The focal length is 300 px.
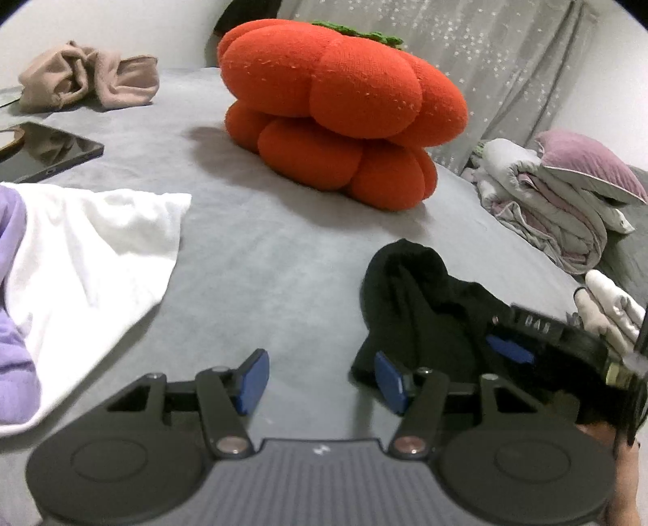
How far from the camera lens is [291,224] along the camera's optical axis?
10.83 inches

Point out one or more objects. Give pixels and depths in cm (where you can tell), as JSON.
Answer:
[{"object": "black garment", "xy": [421, 299], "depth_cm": 23.1}, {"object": "grey bed sheet", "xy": [275, 259], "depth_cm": 22.6}, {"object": "big orange pumpkin cushion", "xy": [336, 113], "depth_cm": 26.4}, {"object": "tablet", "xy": [45, 149]}, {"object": "pink pillow", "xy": [589, 158]}]

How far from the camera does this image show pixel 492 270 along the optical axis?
42.4 cm

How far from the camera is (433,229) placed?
1.447ft

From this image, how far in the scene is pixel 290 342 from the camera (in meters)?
0.17

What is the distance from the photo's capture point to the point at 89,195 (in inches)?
5.87

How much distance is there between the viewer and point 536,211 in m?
0.77

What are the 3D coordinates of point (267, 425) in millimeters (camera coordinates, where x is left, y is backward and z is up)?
(25, -127, -64)

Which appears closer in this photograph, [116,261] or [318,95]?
[116,261]

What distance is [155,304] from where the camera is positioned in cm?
14.6

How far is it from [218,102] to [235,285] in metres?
0.63

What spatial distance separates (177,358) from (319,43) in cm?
30.9

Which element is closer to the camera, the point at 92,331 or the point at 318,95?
the point at 92,331

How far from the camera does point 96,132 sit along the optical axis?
0.28 m

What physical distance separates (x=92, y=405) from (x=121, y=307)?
51 millimetres

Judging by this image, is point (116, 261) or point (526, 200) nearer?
point (116, 261)

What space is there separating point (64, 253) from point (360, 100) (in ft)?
0.88

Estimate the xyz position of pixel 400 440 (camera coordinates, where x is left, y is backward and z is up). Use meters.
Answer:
(-0.018, -0.061, -0.036)
